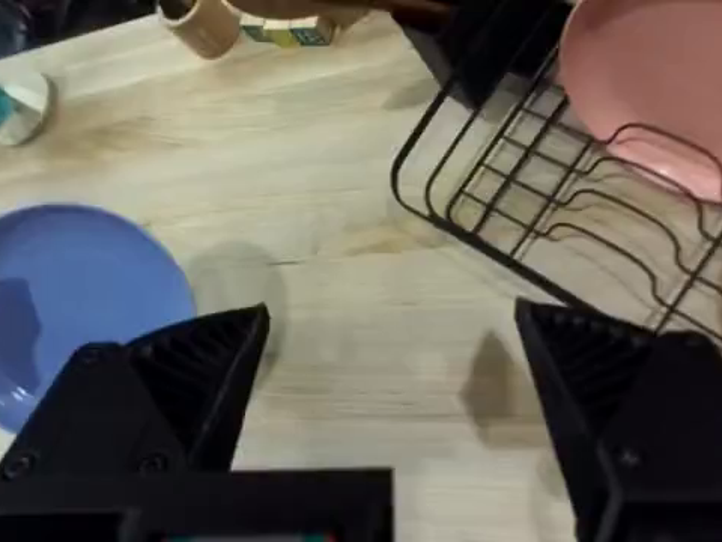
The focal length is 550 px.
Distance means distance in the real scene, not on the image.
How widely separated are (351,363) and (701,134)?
0.302m

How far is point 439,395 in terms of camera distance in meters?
0.422

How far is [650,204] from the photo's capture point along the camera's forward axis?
1.271 feet

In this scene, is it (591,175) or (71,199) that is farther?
(71,199)

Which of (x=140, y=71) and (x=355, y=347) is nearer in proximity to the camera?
(x=355, y=347)

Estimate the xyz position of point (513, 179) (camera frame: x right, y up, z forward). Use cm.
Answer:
(11.9, 7.1, 42.3)

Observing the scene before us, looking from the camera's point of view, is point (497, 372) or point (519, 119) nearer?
point (497, 372)

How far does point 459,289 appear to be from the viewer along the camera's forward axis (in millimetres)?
433

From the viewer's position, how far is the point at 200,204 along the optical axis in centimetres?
55.9

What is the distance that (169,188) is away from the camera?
58.0 centimetres

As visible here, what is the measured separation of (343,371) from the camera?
1.502ft

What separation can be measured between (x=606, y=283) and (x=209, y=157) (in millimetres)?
396

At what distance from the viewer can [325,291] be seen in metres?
0.480

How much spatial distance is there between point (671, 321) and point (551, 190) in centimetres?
12.7

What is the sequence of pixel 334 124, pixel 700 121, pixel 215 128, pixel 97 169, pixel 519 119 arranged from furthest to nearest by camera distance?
pixel 97 169, pixel 215 128, pixel 334 124, pixel 519 119, pixel 700 121

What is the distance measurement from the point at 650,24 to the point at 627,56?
27 millimetres

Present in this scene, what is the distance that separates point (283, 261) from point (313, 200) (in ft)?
0.202

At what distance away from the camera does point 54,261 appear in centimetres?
39.6

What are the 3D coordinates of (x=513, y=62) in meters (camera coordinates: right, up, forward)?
(0.115, 0.158, 0.409)

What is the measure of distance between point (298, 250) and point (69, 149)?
34.6 cm

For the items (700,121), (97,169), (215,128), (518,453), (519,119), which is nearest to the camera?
(700,121)

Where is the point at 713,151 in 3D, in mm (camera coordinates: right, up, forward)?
(227, 77, 343)

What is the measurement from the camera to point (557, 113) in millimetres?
428
